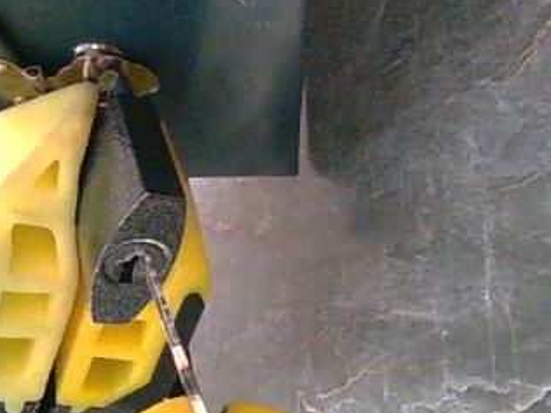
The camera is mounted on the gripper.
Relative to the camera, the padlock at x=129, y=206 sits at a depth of eleven centimetres.
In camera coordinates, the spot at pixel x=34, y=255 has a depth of thirteen centimetres.
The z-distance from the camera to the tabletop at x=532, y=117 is fourteen centimetres.
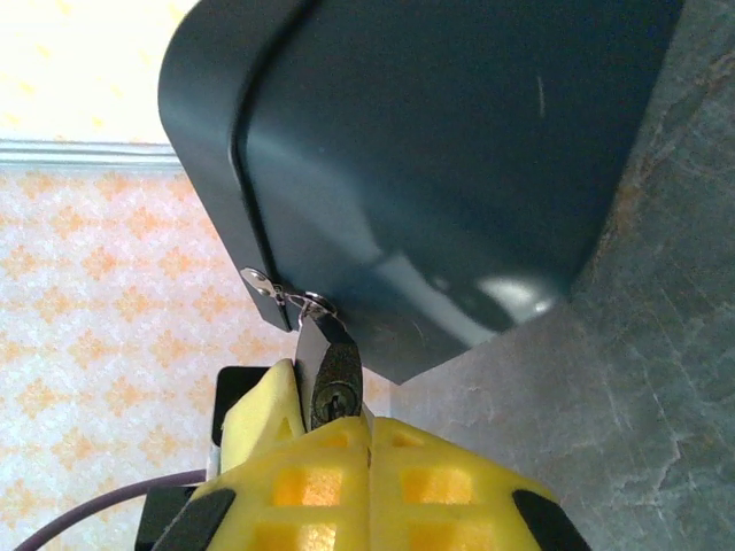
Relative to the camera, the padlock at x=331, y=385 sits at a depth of twelve centimetres.
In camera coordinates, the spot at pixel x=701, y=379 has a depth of twelve centimetres.
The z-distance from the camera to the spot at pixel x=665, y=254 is thirteen centimetres.
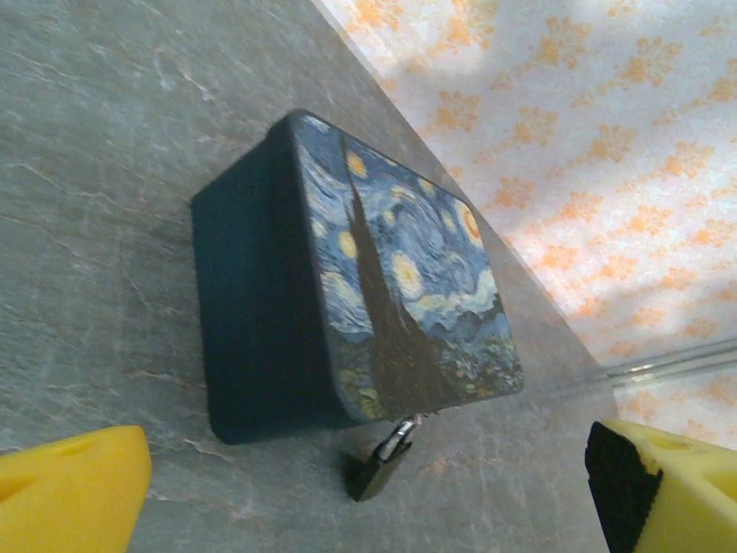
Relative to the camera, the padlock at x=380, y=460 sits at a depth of twenty-two centimetres.
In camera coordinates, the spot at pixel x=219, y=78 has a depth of twenty-seven centimetres.
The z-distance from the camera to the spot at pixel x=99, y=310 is seventeen centimetres.
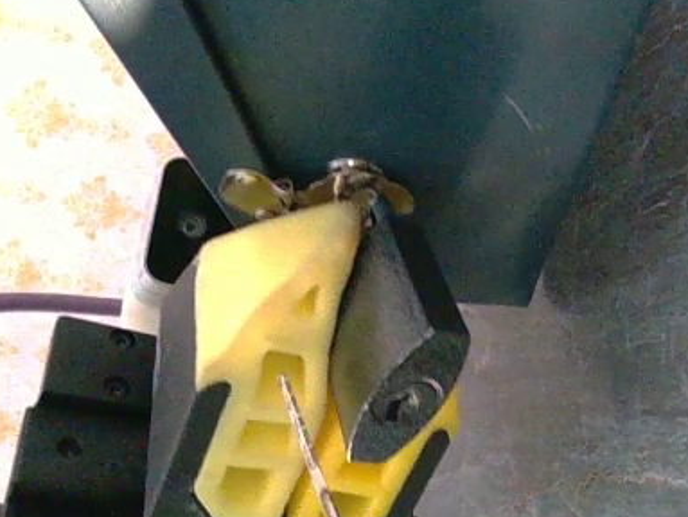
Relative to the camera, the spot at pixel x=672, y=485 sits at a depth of fifteen centimetres.
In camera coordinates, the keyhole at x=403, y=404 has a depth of eleven centimetres.
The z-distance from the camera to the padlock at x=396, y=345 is eleven centimetres.
